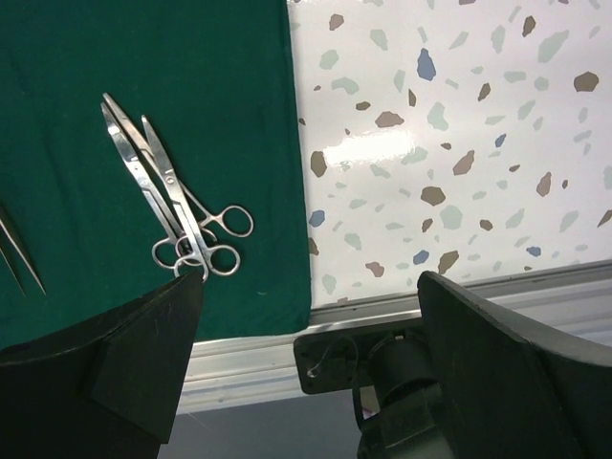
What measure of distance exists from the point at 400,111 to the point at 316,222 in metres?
0.107

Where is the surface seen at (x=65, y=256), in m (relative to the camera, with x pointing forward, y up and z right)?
(0.304, -0.017, -0.203)

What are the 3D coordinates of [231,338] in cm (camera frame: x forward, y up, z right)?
(35.0, -9.5, -7.6)

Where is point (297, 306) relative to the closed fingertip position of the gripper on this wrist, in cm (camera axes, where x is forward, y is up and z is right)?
(19.0, -4.6, -1.3)

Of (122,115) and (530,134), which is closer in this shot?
(122,115)

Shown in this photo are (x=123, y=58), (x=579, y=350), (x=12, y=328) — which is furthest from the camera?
(x=12, y=328)

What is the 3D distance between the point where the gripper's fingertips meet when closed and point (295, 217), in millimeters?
158

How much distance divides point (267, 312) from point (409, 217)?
0.151 m

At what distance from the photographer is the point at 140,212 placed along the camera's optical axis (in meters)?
0.293

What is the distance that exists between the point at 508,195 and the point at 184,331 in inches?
11.18

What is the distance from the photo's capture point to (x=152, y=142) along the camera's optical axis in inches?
10.58

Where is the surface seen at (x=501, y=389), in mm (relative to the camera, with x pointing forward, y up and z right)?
(84, -35, 43)

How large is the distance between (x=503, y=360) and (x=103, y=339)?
88 millimetres

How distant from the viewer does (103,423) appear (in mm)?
80

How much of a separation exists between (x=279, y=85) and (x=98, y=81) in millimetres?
123

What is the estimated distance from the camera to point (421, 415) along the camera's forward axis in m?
0.250

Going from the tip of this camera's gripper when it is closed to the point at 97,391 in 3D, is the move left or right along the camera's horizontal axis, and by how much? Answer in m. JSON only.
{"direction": "left", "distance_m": 0.044}

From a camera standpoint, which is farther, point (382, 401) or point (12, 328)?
point (12, 328)

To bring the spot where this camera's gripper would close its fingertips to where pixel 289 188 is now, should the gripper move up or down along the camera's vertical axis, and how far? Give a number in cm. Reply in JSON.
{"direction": "up", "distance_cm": 5.4}

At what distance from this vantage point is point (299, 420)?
403 mm

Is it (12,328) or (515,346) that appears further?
(12,328)

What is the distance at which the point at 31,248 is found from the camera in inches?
11.77

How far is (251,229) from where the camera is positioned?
30.4 centimetres

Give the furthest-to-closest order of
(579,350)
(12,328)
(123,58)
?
(12,328) → (123,58) → (579,350)

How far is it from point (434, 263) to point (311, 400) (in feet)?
0.629

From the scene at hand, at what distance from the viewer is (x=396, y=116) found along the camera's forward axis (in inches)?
10.96

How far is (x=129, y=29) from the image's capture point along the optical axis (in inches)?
9.49
